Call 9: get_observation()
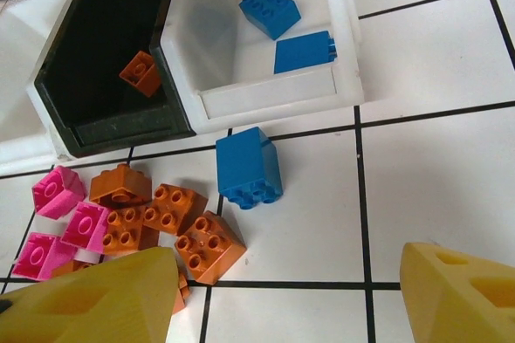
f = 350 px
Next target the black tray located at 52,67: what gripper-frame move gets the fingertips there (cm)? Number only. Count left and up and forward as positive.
(18.3, 0.1, 20.0)
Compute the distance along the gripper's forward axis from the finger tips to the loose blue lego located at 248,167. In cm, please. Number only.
11.4
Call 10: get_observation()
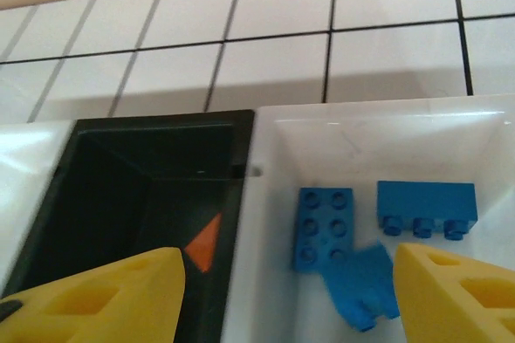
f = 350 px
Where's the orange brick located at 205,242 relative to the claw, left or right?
left
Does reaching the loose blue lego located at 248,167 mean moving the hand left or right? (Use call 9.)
left
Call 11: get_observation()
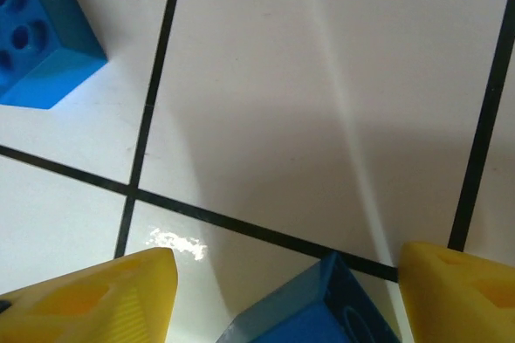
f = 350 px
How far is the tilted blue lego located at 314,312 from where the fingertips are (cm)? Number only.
2.5
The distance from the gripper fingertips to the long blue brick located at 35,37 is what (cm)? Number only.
9.8
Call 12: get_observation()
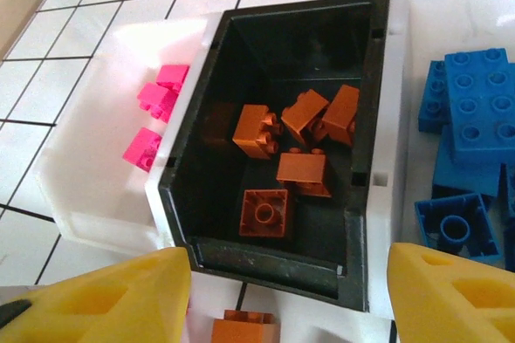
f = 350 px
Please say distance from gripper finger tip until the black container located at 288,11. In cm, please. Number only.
18.5
